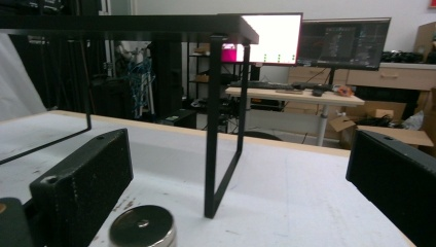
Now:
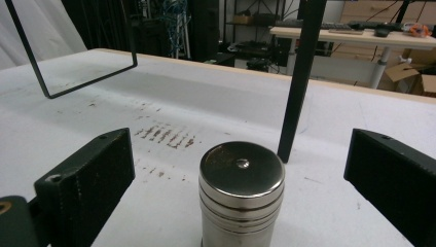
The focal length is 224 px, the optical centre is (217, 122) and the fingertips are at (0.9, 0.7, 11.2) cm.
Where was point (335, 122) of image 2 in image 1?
[262, 178]
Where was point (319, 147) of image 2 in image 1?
[244, 201]
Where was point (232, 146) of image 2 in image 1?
[140, 210]
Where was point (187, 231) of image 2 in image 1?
out of view
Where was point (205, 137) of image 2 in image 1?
[144, 198]
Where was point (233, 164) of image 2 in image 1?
[135, 224]
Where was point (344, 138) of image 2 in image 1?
[266, 191]
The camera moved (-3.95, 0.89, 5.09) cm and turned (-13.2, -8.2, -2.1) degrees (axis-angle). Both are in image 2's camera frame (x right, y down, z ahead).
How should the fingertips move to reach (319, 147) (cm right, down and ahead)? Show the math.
In image 1: (244, 201)
Lens distortion: small
With the camera's turn undone = (244, 201) rotated by (13.2, 8.2, 2.1) degrees = (273, 149)
Disparity in x = 273 - 319 = -46 px
Pixels from centre = 273 - 217 = 56 px
Depth = (focal length * move right - pixels from centre * move ahead) / disparity = (224 * (-3.95) - 56 * 5.09) / (-46) = (-884.8 - 285.04) / (-46) = -1169.84 / (-46) = 25.4 cm
Right of the camera = (x - centre x) * depth / focal length = (319 - 217) * 25.4 / 224 = 11.6 cm
Down from the camera = (y - centre y) * depth / focal length = (147 - 122) * 25.4 / 224 = 2.8 cm
Offset = (right, down, depth) - fingertips = (11.6, 2.8, 25.4) - (0.9, 0.7, 11.2) = (10.7, 2.1, 14.2) cm
Would the fingertips close on that exact spot? no
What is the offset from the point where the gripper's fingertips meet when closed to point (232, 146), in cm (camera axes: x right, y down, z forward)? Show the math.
In image 1: (140, 210)
Lens distortion: small
With the camera's turn undone = (140, 210) rotated by (13.2, 8.2, 2.1) degrees = (176, 150)
Disparity in x = 176 - 232 = -56 px
Pixels from centre = 176 - 217 = -41 px
Depth = (focal length * move right - pixels from centre * move ahead) / disparity = (224 * (-3.95) - (-41) * 5.09) / (-56) = (-884.8 - (-208.69)) / (-56) = -676.11 / (-56) = 12.1 cm
Right of the camera = (x - centre x) * depth / focal length = (232 - 217) * 12.1 / 224 = 0.8 cm
Down from the camera = (y - centre y) * depth / focal length = (146 - 122) * 12.1 / 224 = 1.3 cm
Offset = (right, down, depth) - fingertips = (0.8, 1.3, 12.1) - (0.9, 0.7, 11.2) = (-0.1, 0.6, 0.9) cm
Would the fingertips close on that exact spot? maybe
